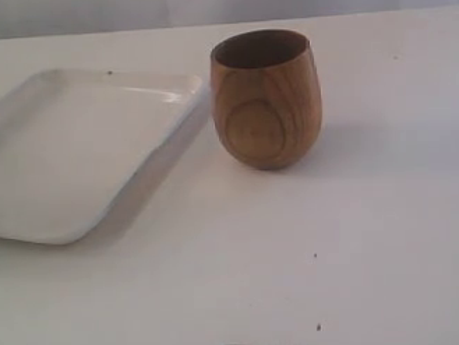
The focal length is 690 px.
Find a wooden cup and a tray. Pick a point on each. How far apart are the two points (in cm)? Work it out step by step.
Wooden cup: at (265, 99), depth ≈ 44.3 cm
Tray: at (48, 152), depth ≈ 54.6 cm
Offset in the image plane ≈ 17.1 cm
Depth offset = 54.6 - 44.3 = 10.3 cm
Total distance = √(offset in the image plane² + depth offset²) = √(17.1² + 10.3²) = 20.0 cm
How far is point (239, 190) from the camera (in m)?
0.465
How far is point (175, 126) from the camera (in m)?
0.539
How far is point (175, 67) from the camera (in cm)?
65.9
